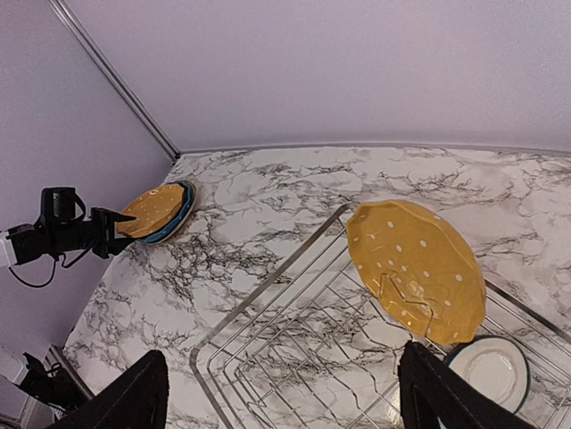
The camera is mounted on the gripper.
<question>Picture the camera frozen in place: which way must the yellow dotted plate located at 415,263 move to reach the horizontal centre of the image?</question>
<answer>left</answer>
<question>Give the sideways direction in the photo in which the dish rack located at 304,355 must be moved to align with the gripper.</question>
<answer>left</answer>
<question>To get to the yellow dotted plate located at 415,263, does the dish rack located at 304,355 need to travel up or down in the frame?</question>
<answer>up</answer>
